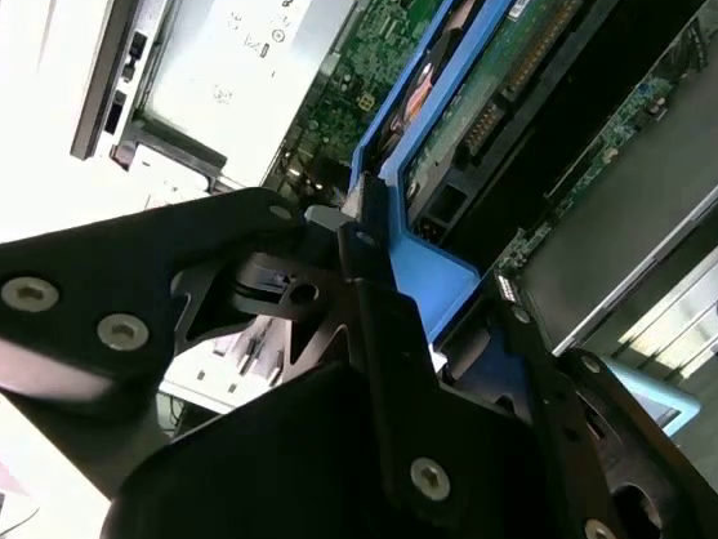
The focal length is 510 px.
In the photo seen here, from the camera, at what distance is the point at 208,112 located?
11.46 inches

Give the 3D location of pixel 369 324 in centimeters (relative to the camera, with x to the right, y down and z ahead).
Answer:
(0.2, 0.9, 8.6)

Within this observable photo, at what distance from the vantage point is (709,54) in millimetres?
381

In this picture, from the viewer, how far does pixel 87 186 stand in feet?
1.617

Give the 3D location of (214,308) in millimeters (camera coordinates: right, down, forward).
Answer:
(-28, 8, 101)

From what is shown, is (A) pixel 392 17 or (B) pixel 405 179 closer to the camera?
(B) pixel 405 179

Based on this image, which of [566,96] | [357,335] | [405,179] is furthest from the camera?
[405,179]

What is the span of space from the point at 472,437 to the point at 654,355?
1.936 ft

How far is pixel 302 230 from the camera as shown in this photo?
0.361 feet

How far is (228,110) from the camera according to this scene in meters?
0.290

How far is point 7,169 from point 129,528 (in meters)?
0.546

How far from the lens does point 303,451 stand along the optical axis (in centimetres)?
6.8

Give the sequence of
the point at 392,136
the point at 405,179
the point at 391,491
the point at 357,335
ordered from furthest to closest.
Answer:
1. the point at 392,136
2. the point at 405,179
3. the point at 357,335
4. the point at 391,491

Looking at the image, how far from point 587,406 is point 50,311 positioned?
0.331 feet

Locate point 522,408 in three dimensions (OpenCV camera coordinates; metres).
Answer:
(0.030, 0.025, 0.092)

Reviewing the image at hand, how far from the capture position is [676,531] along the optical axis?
0.278 ft

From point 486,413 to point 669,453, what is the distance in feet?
0.135

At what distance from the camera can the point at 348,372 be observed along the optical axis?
0.084m

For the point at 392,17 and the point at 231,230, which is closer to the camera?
the point at 231,230

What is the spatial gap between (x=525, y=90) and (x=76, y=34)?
1.410 feet

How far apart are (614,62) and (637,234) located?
0.853 feet

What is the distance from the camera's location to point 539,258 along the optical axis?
473 mm

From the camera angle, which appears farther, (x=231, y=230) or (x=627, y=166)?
(x=627, y=166)
